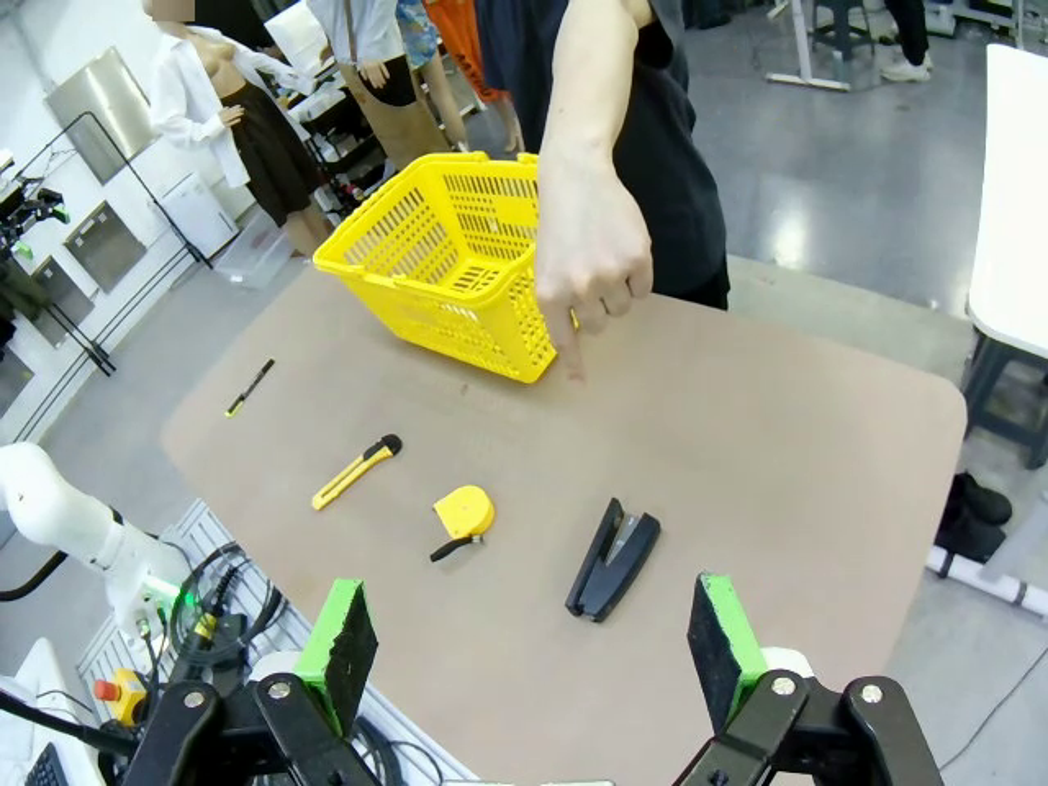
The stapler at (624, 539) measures 4.9 cm across.
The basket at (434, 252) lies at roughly 91.3 cm from the camera.
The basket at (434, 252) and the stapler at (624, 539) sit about 56.4 cm from each other.
